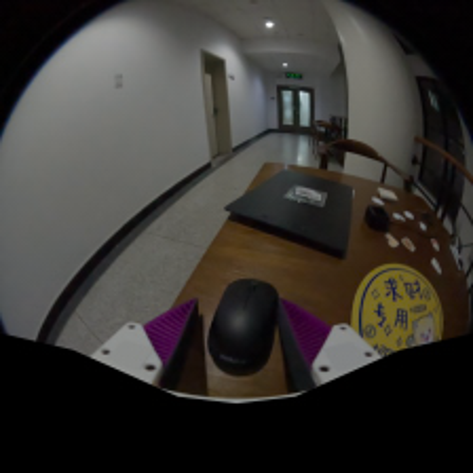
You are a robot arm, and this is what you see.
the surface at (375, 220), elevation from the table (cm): 1.9
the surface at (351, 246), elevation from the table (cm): 0.0
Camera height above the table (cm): 19.2
